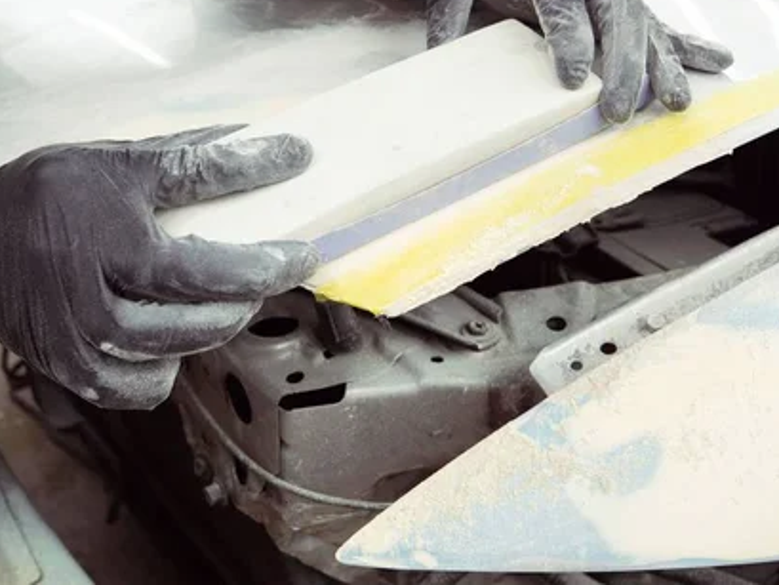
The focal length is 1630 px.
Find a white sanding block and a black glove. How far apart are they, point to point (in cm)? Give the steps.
White sanding block: pixel (397, 136), depth: about 75.0 cm
Black glove: pixel (115, 258), depth: about 69.5 cm
Difference across the image: about 13.2 cm
Depth difference = 75.0 - 69.5 = 5.5 cm
Total distance = sqrt(difference across the image^2 + depth difference^2) = sqrt(13.2^2 + 5.5^2) = 14.3 cm
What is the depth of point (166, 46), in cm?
99.5
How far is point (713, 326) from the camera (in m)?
0.706
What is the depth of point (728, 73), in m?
0.834
